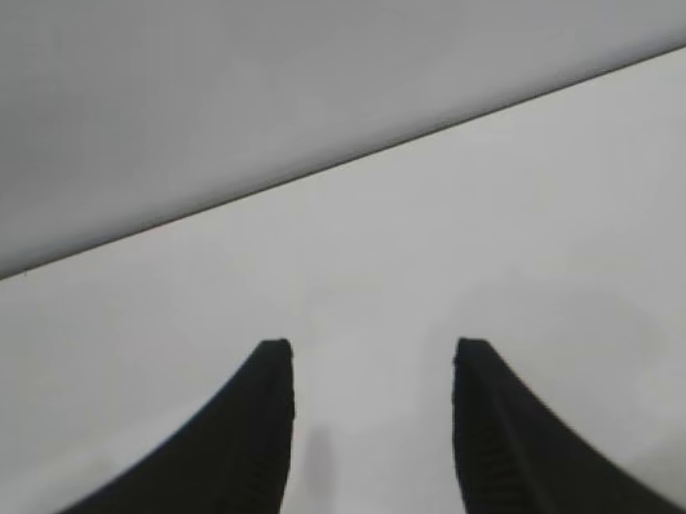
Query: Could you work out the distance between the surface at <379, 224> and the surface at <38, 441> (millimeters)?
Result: 173
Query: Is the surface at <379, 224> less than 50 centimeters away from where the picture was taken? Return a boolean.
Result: true
